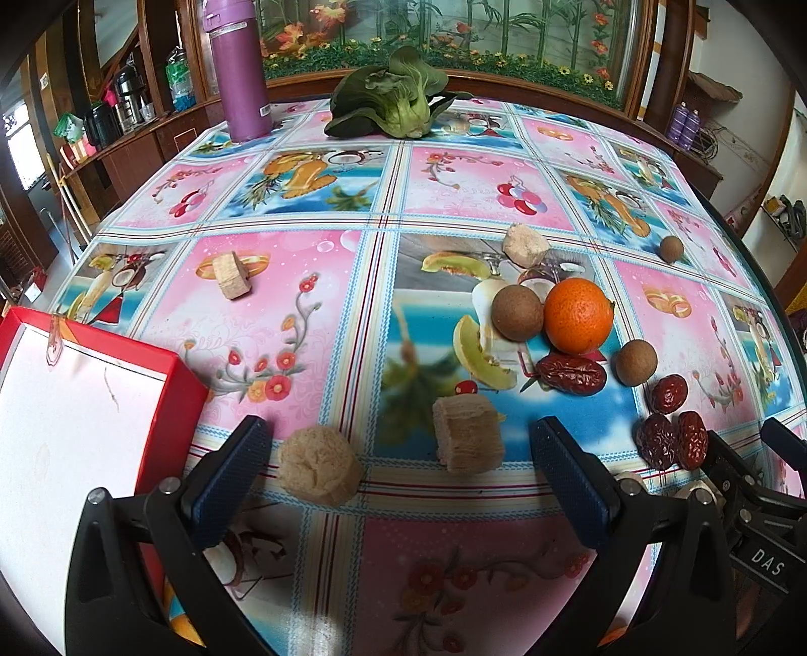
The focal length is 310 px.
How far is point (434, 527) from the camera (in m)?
0.091
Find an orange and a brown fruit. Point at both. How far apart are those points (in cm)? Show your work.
Orange: pixel (578, 315), depth ≈ 11.0 cm
Brown fruit: pixel (517, 311), depth ≈ 12.3 cm
Gap in the image plane ≈ 2.3 cm
Depth gap = 12.3 - 11.0 = 1.3 cm
Total distance = √(gap in the image plane² + depth gap²) = √(2.3² + 1.3²) = 2.6 cm
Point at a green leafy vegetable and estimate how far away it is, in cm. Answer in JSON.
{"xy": [393, 96], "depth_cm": 23.0}
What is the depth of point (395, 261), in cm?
16.3
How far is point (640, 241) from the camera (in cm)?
19.1
